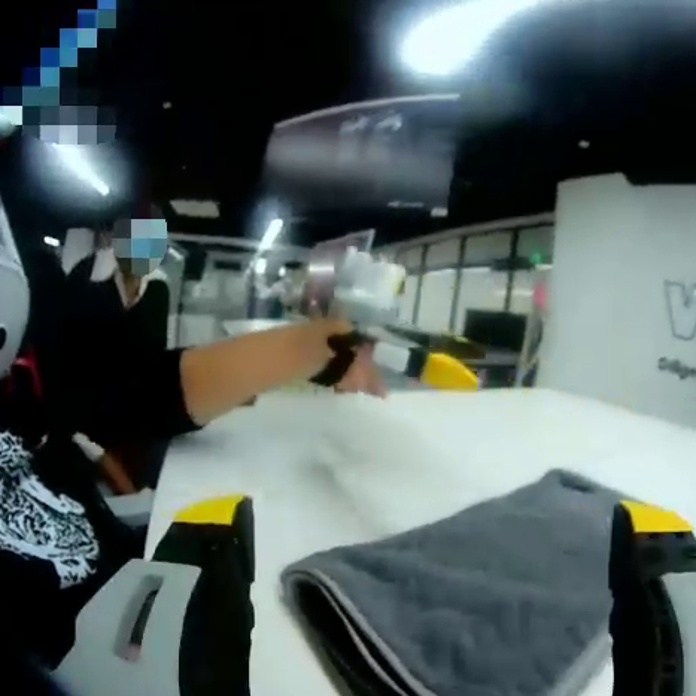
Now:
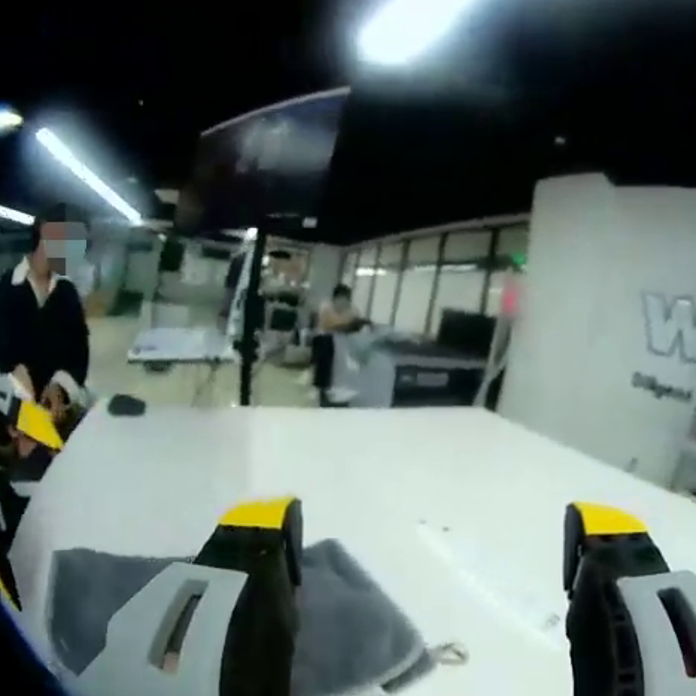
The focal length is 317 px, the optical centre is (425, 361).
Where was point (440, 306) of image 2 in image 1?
[463, 307]
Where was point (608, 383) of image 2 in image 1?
[637, 370]
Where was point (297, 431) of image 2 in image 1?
[428, 407]
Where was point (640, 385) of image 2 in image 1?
[665, 368]
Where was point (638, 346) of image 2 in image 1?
[662, 332]
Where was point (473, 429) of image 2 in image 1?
[559, 403]
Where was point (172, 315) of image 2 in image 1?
[197, 327]
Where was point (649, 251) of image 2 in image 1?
[666, 243]
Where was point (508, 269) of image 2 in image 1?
[530, 267]
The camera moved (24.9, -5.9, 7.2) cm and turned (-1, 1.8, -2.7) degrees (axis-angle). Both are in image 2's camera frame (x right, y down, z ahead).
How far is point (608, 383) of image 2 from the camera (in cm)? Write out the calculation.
Match in image 1: (637, 370)
Lens distortion: too large to triangulate
Estimated depth ≈ 221.1 cm
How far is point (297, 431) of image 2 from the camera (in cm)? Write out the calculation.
Match in image 1: (428, 407)
Lens distortion: too large to triangulate
Estimated depth ≈ 61.6 cm
